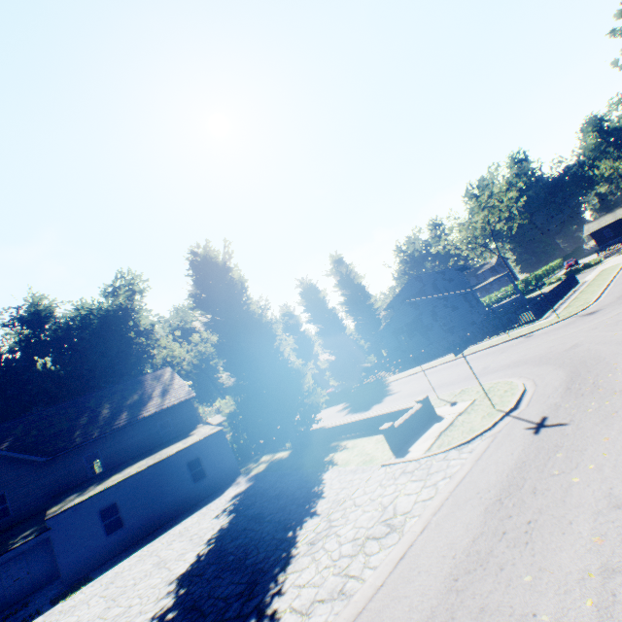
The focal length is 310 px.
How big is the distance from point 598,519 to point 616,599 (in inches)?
53.9

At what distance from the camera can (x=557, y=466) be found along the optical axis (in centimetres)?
624

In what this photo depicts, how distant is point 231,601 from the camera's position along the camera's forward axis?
7324mm

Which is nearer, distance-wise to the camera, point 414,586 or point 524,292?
point 414,586

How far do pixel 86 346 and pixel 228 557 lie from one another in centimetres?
3304

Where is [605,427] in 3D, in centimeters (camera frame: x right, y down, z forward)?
(637, 251, 672)

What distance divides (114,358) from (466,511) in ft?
119

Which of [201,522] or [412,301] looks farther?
[412,301]

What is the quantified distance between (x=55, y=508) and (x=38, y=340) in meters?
26.7

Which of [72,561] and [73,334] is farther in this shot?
[73,334]

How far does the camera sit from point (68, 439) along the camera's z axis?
22422 mm

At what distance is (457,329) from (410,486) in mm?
28605

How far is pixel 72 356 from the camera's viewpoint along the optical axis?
113 feet

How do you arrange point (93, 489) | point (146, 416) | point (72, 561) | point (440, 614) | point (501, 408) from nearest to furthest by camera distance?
point (440, 614) < point (501, 408) < point (72, 561) < point (93, 489) < point (146, 416)

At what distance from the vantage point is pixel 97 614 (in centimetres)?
1041

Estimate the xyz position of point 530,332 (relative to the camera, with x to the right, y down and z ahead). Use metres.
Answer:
(14.18, 1.42, 20.12)

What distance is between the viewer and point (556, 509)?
205 inches

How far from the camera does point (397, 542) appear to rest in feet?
20.9

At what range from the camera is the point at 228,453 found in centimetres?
2230

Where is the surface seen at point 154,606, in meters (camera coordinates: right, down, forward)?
(-4.53, 8.53, 8.97)

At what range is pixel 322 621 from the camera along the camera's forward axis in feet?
17.4

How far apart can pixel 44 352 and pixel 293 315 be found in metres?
43.0

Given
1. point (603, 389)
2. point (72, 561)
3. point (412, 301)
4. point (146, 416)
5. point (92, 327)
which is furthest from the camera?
point (92, 327)
